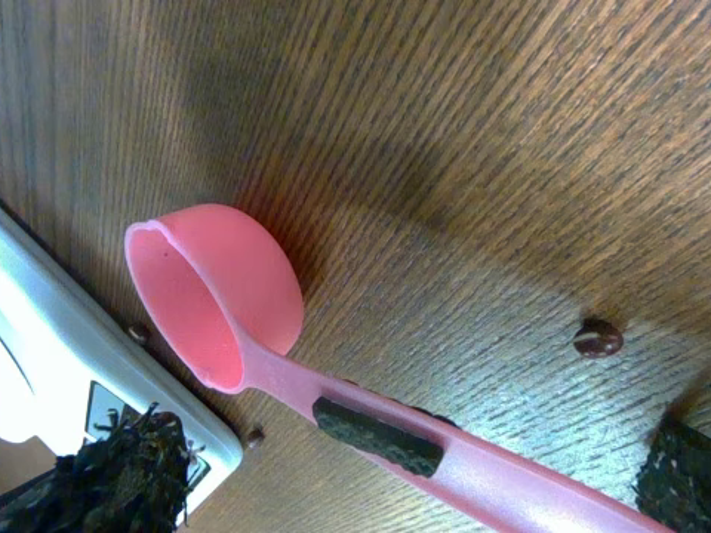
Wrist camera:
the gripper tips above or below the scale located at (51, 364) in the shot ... below
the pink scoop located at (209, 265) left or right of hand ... left
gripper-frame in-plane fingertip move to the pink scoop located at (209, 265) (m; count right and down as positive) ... -0.046, -0.028
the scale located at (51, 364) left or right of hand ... left
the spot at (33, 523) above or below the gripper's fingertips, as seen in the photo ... below
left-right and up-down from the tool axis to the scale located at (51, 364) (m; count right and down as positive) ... -0.149, 0.044
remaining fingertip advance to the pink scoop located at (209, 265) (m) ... 0.022
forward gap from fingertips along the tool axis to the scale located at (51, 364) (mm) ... 83
